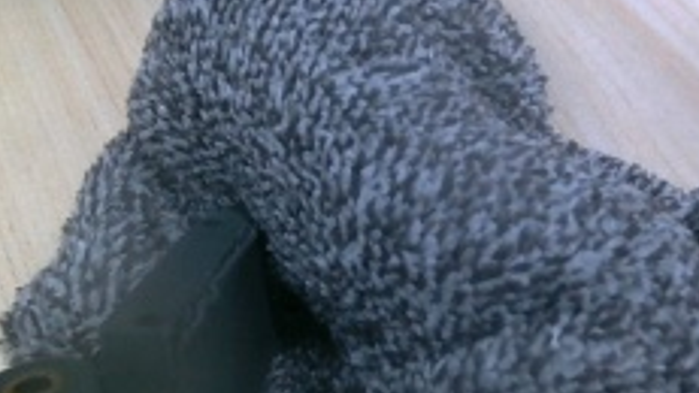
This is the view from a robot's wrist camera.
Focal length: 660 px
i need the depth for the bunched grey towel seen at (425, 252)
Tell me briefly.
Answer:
I'd estimate 77 millimeters.
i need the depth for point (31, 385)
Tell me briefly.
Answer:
I'd estimate 68 millimeters.
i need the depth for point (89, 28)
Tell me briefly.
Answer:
I'd estimate 147 millimeters.
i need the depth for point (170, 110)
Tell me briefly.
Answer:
I'd estimate 98 millimeters.
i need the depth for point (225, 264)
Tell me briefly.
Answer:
I'd estimate 80 millimeters.
